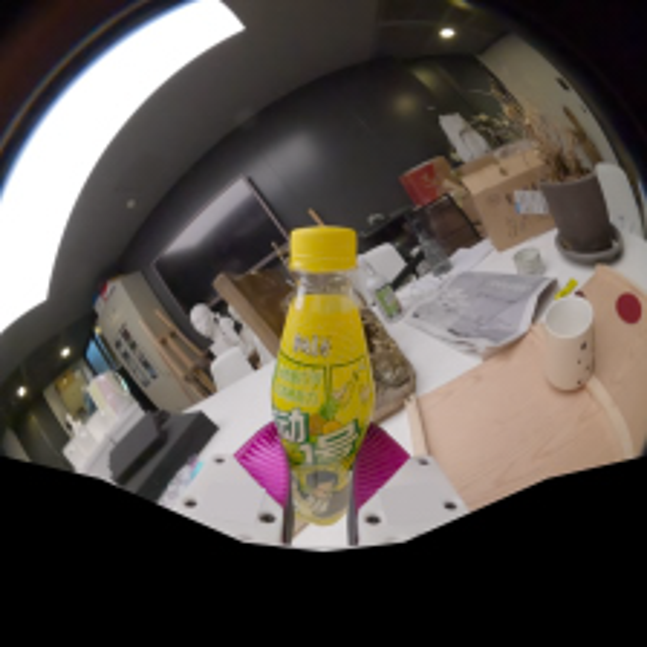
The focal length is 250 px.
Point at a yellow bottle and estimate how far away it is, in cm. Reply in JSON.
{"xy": [322, 385], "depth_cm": 9.7}
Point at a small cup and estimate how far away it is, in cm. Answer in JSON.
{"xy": [532, 258], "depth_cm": 42.3}
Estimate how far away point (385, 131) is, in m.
1.902
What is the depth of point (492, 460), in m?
0.230
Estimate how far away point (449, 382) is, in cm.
41.1
